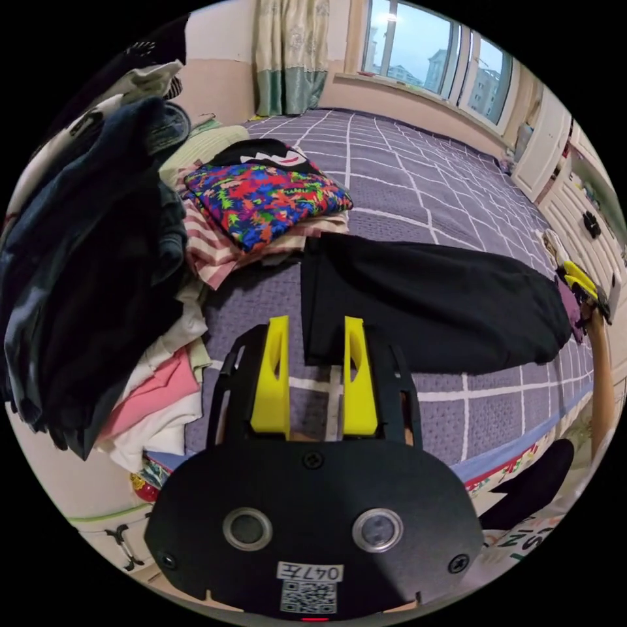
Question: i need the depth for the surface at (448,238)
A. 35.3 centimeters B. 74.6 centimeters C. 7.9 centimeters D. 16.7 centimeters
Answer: A

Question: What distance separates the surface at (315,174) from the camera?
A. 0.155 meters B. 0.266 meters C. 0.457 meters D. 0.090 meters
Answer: B

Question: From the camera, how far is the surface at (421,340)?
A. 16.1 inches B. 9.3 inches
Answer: B

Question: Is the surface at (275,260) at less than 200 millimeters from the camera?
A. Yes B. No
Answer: B

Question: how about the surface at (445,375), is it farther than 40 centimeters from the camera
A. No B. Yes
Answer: A

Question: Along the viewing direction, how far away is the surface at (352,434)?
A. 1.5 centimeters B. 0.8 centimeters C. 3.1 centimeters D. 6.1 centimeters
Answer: D

